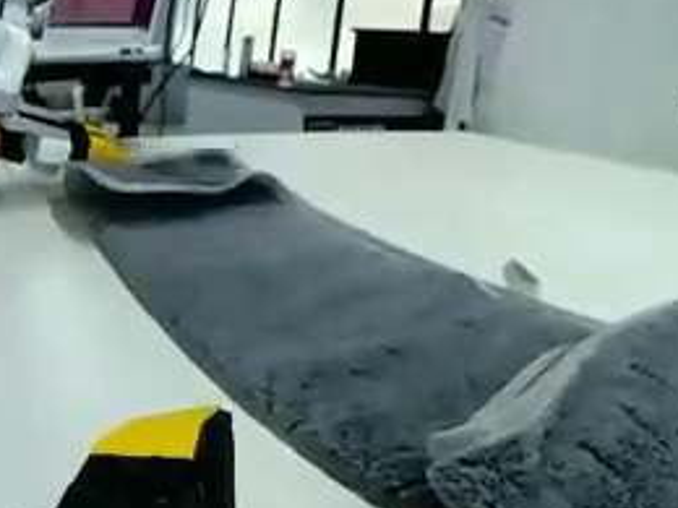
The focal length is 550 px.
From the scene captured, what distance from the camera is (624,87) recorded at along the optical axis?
2.406 meters

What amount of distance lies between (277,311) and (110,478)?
0.600 feet

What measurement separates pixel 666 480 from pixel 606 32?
280.0cm

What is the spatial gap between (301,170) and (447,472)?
550 millimetres

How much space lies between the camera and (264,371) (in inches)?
8.61

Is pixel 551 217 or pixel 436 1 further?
pixel 436 1

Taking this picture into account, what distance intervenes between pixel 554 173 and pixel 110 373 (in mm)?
709

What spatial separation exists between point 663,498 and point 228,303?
211 mm

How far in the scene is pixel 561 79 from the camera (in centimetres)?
256.6

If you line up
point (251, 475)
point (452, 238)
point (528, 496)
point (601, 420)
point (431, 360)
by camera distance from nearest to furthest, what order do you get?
point (528, 496) → point (601, 420) → point (251, 475) → point (431, 360) → point (452, 238)

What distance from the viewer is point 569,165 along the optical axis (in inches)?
33.35

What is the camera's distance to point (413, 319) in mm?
268

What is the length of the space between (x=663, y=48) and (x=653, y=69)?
0.122 metres

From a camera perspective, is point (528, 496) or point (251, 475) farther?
point (251, 475)

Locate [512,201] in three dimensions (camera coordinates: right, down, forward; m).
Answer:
(0.186, -0.055, 0.572)

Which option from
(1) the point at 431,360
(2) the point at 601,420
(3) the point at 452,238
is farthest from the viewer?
(3) the point at 452,238

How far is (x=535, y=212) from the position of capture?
538 millimetres

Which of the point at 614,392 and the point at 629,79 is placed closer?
the point at 614,392

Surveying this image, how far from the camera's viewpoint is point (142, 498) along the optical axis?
0.280ft

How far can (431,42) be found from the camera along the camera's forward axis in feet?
12.218

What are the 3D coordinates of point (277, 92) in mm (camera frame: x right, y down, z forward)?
(-299, -707, 2424)

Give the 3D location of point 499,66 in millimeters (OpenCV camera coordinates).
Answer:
(852, -1026, 2801)

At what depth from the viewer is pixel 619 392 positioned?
0.154 metres
